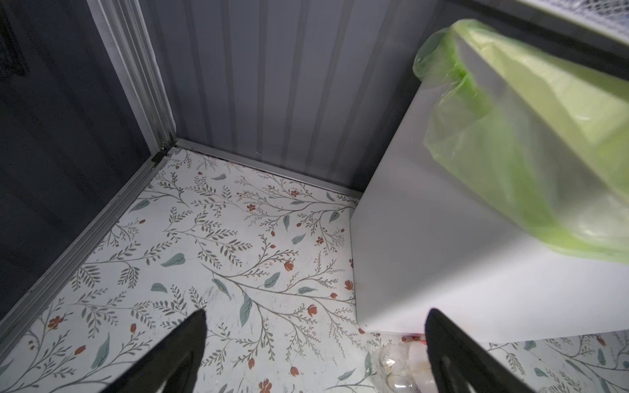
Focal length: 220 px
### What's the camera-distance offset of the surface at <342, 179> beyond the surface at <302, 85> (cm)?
14.7

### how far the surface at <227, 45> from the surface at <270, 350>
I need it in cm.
42.9

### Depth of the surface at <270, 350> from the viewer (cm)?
29.7

